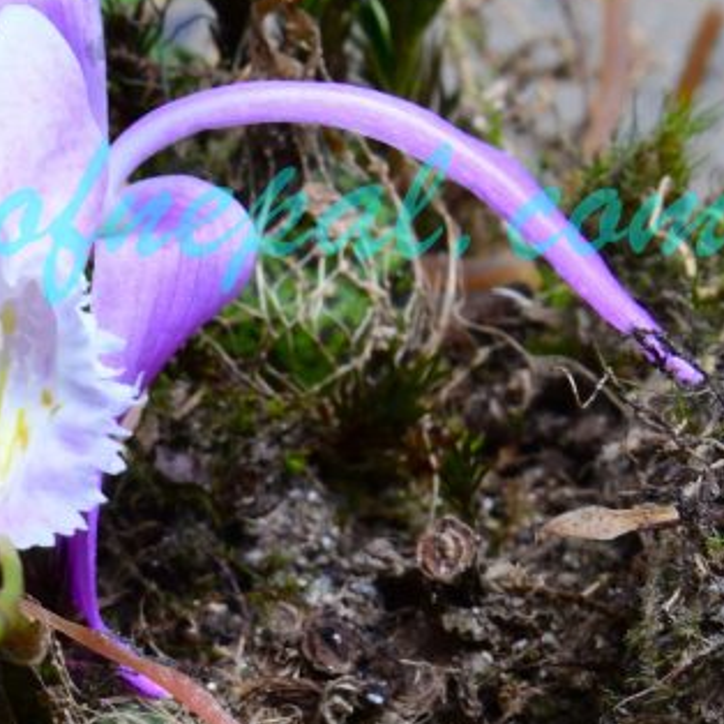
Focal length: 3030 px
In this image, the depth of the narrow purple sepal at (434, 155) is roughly 20.2 cm.
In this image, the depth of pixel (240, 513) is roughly 22.1 cm.
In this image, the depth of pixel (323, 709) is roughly 21.1 cm.
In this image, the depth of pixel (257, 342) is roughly 22.9 cm.
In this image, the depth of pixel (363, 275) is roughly 23.2 cm.
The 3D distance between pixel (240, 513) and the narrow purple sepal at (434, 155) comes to 3.4 cm.
